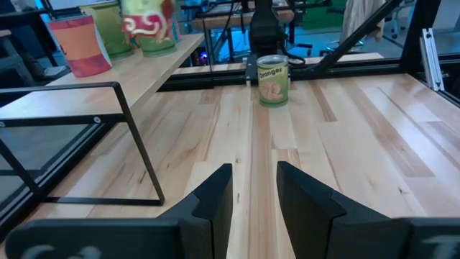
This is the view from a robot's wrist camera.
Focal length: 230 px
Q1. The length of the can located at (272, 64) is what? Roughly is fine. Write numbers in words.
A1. eleven centimetres

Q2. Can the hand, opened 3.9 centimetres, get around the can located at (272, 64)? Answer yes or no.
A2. no

